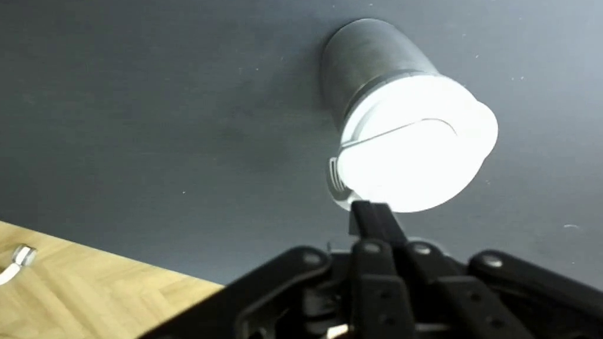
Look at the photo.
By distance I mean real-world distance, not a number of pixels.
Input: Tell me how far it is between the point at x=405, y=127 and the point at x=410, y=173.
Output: 3.1 centimetres
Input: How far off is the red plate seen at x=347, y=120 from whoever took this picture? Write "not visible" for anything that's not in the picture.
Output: not visible
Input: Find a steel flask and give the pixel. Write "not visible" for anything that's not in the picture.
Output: x=365, y=50
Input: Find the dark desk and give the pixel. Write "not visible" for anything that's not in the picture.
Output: x=151, y=115
